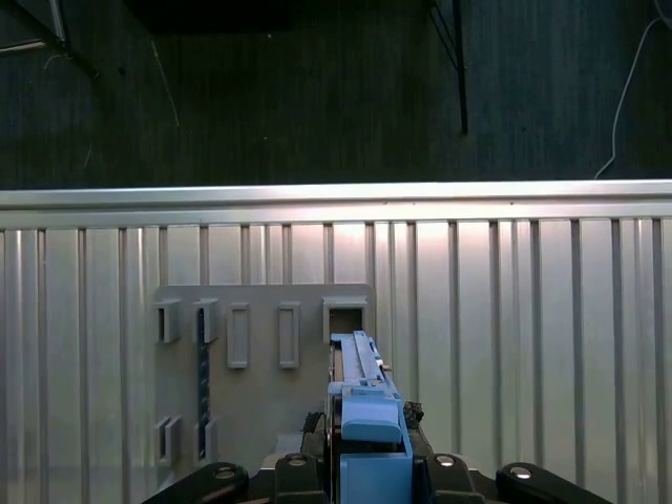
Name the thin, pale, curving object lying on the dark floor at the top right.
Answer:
A cable
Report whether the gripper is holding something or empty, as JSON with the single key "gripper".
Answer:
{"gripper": "holding something"}
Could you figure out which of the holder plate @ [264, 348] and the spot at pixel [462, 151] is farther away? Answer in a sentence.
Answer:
Out of the holder plate @ [264, 348] and the spot at pixel [462, 151], the one further from the camera is the spot at pixel [462, 151].
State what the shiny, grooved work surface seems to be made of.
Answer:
Metal, probably aluminium
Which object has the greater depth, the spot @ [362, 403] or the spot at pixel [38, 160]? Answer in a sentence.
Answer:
Between the spot @ [362, 403] and the spot at pixel [38, 160], the greater distance from the camera belongs to the spot at pixel [38, 160].
